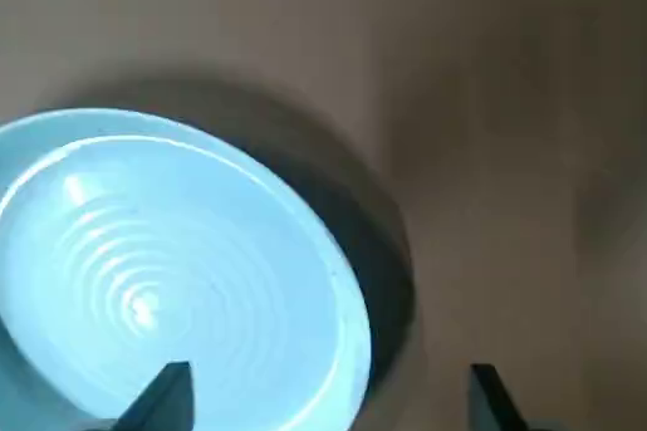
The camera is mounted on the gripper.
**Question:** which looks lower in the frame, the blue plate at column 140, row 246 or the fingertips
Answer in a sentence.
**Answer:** In the frame, the fingertips appear lower than the blue plate at column 140, row 246.

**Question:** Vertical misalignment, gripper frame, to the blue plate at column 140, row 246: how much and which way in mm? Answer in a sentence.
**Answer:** Aligning the fingers with the blue plate at column 140, row 246, as seen in the wrist camera, takes a vertical move of 30 millimetres up.

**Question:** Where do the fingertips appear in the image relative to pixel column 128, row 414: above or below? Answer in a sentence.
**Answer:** In the image, the fingertips are above pixel column 128, row 414.

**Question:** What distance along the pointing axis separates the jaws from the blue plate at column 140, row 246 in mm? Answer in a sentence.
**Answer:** The fingertips would draw even with the blue plate at column 140, row 246 after a forward move of 47 millimetres.

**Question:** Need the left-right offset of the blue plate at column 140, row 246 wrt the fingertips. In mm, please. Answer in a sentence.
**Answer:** The left-right offset of the blue plate at column 140, row 246 with respect to the end effector is 82 millimetres to the left.

